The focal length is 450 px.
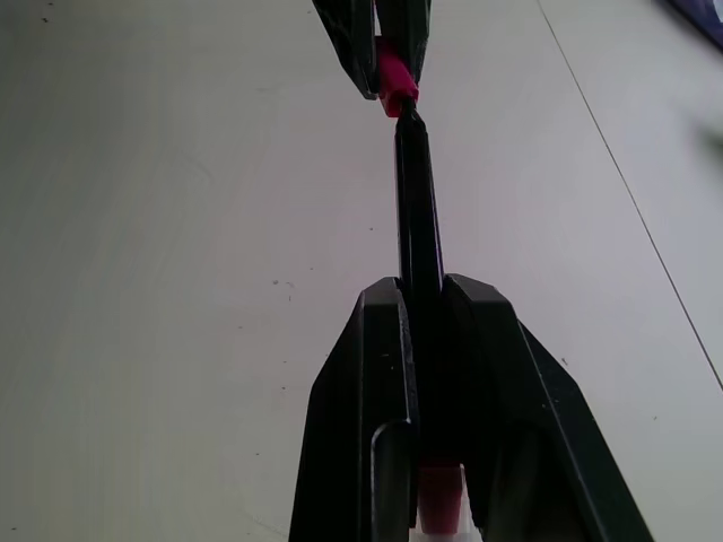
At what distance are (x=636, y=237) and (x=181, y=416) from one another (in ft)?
0.96

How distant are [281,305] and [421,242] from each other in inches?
4.73

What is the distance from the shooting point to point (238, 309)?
0.646 ft

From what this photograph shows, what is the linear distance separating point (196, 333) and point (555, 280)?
0.19m

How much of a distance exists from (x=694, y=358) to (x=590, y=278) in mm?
74

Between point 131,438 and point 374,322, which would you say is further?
point 131,438

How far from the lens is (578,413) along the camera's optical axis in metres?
0.06

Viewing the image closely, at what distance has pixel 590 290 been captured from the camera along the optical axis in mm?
258

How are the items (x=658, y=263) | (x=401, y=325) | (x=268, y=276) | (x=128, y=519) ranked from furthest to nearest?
1. (x=658, y=263)
2. (x=268, y=276)
3. (x=128, y=519)
4. (x=401, y=325)

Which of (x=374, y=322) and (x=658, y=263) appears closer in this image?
(x=374, y=322)

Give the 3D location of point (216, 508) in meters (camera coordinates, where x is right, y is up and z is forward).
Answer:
(-0.050, -0.085, 0.158)

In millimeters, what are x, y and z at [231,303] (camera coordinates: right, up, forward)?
(-55, -14, 198)

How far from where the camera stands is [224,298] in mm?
198

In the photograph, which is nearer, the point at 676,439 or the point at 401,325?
the point at 401,325

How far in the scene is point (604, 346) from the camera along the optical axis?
240mm

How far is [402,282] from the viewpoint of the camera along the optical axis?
9.3 centimetres

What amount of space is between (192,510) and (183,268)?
9.9cm

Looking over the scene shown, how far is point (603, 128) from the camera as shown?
0.35m

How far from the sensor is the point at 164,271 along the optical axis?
19.7 cm

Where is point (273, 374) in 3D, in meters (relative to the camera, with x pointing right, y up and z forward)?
(-0.034, -0.043, 0.187)

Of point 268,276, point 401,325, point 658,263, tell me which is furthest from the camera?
point 658,263

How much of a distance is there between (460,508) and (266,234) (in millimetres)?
167

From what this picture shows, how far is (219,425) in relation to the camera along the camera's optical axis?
171 millimetres
